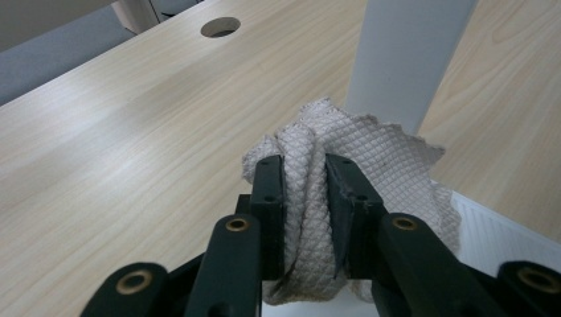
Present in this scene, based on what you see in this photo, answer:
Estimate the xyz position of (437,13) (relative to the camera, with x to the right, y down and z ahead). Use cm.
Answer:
(5.7, -5.2, 10.3)

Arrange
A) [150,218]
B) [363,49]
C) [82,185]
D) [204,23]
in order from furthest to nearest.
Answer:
[204,23]
[82,185]
[150,218]
[363,49]

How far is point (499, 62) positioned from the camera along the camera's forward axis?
0.825ft

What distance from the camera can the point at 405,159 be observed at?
10.6 cm

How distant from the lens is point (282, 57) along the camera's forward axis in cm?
29.5

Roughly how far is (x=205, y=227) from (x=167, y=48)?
245 millimetres

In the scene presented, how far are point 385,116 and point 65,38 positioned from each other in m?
2.40

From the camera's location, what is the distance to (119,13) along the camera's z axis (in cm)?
173.9

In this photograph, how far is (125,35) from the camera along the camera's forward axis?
5.937ft

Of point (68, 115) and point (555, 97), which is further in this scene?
point (68, 115)

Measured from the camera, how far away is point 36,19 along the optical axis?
114.0 centimetres

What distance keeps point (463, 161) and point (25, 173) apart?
1.108ft

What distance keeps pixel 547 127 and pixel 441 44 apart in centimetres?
16.3

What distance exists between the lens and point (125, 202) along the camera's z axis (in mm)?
205

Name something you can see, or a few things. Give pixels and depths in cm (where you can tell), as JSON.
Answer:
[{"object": "bunched beige quilted cloth", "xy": [303, 196]}, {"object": "stem", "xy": [408, 60], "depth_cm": 11.6}]

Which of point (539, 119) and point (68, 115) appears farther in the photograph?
point (68, 115)

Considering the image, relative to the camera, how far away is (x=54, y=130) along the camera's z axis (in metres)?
0.27

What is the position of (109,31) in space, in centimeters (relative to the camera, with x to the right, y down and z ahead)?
(-112.4, -84.3, 187.1)
